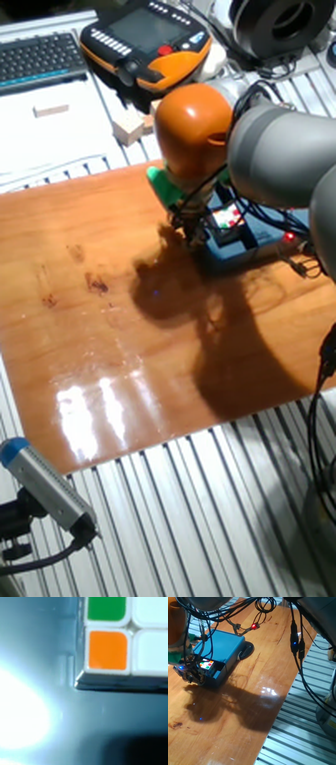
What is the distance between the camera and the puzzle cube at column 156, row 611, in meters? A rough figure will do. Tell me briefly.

About 0.20 meters.

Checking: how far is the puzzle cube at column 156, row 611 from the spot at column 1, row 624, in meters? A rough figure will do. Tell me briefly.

approx 0.09 meters

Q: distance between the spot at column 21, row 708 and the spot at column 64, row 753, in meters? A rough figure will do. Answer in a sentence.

I get 0.03 meters.

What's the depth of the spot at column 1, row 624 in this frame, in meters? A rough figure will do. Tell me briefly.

Looks like 0.24 meters.

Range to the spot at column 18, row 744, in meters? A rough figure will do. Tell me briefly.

Looks like 0.24 meters.

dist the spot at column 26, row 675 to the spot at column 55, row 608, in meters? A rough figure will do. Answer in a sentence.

It comes to 0.04 meters.

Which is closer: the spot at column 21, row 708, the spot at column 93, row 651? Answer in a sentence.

Pretty sure it's the spot at column 93, row 651.

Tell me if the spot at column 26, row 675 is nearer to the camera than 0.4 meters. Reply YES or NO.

YES

